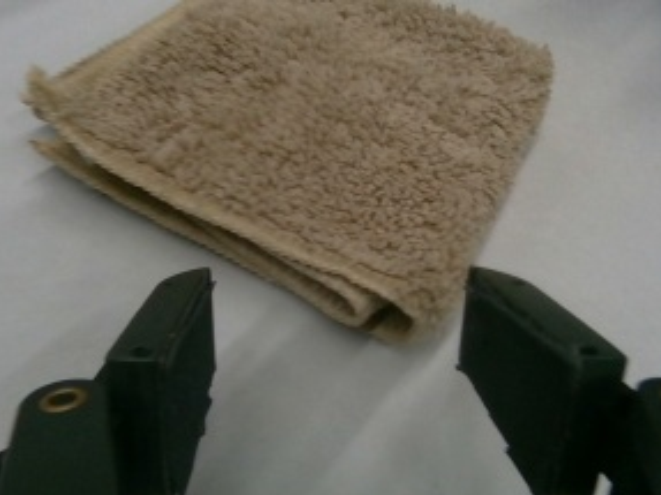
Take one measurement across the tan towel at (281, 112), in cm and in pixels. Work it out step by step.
Actual span ≈ 12.3 cm
Opposite edges: (123, 41), (495, 208)
Span in pixels = sqrt((495 - 123)^2 + (208 - 41)^2) = 408 px
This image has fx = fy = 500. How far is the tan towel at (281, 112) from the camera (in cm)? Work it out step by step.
Distance = focal length * actual span / span in pixels = 500 * 12.3 / 408 = 15.1 cm
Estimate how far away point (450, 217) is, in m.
0.135
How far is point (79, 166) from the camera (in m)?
0.141
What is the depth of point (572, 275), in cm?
15.1
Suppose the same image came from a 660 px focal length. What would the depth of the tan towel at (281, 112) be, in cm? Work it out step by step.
Distance = focal length * actual span / span in pixels = 660 * 12.3 / 408 = 19.9 cm
